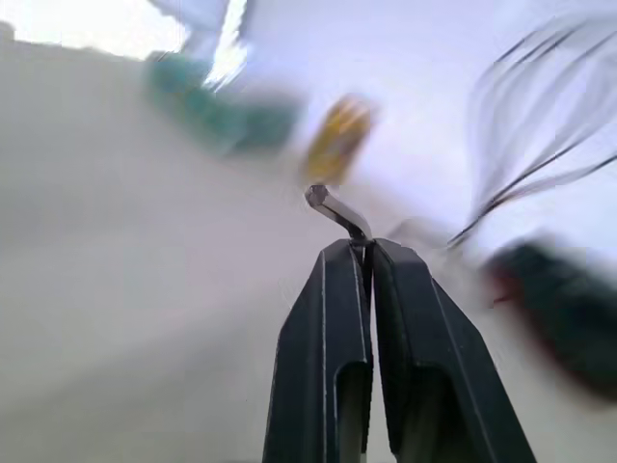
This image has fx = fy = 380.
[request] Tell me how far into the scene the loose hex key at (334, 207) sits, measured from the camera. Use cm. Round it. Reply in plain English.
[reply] Roughly 10 cm.
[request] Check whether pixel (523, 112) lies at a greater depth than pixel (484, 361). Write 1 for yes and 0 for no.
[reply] 1
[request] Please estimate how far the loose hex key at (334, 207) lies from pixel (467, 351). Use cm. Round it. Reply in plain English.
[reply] 5 cm or so.
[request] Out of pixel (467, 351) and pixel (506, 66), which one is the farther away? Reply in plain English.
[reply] Pixel (506, 66), I'd say.
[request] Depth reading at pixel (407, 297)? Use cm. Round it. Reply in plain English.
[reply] Pixel (407, 297) sits about 7 cm away.
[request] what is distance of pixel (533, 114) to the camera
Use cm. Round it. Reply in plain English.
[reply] About 54 cm.
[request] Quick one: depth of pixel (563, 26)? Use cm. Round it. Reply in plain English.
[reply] About 49 cm.
